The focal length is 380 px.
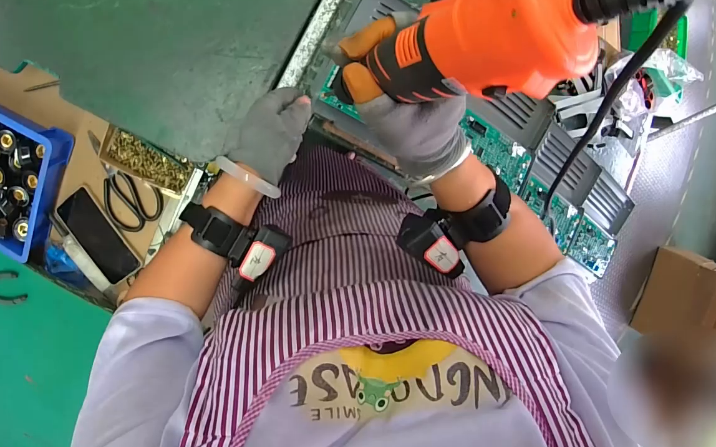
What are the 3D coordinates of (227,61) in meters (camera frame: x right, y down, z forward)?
(-0.151, -0.191, 0.405)

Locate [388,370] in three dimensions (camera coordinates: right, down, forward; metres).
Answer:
(0.023, 0.098, 0.244)

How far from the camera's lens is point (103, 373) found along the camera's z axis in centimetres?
22.5

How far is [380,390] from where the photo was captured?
9.26 inches

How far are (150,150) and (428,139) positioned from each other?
0.40 m

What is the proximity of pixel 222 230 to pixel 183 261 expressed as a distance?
0.152ft

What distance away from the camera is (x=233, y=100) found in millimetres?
423

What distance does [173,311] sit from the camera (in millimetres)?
294

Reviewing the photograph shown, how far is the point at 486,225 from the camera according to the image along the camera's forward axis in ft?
0.98

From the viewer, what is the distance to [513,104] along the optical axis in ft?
1.57

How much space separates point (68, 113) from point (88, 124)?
4.2cm

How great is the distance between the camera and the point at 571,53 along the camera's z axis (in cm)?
9.4

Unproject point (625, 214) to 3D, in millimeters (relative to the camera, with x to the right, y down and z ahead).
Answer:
(521, 0, 607)

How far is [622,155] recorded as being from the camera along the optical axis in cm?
64.1

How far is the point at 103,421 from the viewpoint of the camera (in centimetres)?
18.8
